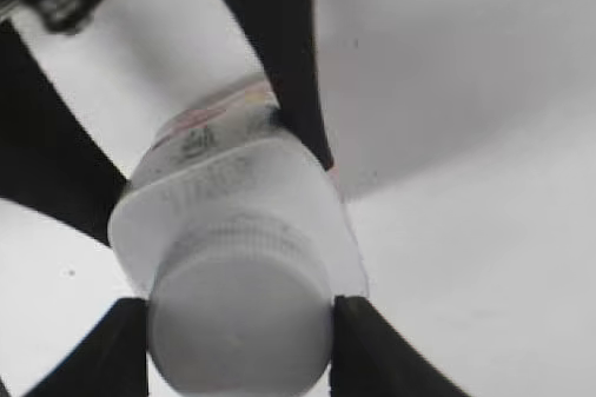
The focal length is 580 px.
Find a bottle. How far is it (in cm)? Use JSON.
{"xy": [230, 235], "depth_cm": 11.3}
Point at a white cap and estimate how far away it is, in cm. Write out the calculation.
Location: (240, 315)
Edges: (150, 313), (330, 313)
Span in the image = 330 - 150 = 180 px
True span ~ 3.4 cm
Depth = focal length * true span / span in the image = 580 * 3.4 / 180 = 11.0 cm
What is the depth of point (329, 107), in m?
0.224
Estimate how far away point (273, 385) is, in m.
0.113
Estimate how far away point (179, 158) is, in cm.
14.3
